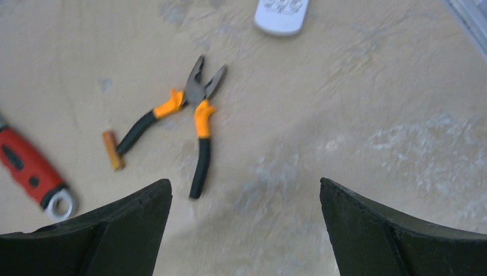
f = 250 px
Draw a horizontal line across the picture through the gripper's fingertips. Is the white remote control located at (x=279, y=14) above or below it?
In the picture, the white remote control located at (x=279, y=14) is above the gripper's fingertips.
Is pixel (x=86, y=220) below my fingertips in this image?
Yes.
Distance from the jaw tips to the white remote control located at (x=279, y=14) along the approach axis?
Something like 6.5 in.
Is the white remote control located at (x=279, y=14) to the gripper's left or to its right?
Right, that's it.
